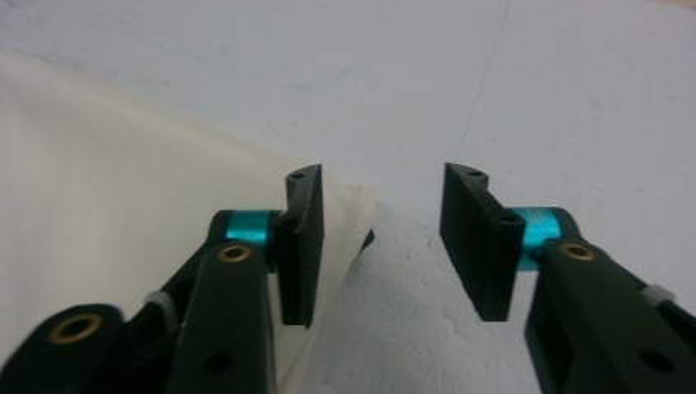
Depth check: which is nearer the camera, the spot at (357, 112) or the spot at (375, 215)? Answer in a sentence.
Checking the spot at (357, 112) against the spot at (375, 215), the one with less depth is the spot at (375, 215).
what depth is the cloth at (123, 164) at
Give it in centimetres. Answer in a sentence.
Along the camera's viewing axis, the cloth at (123, 164) is 16.2 cm out.
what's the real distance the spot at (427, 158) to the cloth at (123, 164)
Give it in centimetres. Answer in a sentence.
distance from the spot at (427, 158) to the cloth at (123, 164) is roughly 14.1 cm
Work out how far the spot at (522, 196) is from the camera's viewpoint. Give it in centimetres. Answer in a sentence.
The z-distance from the camera to the spot at (522, 196) is 15.9 cm.
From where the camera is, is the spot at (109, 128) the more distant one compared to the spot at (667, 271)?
Yes.
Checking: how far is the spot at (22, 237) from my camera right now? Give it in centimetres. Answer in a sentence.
The z-distance from the camera to the spot at (22, 237) is 14.1 cm.
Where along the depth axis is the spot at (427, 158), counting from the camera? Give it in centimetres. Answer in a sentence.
The camera's distance to the spot at (427, 158) comes out to 17.0 cm.
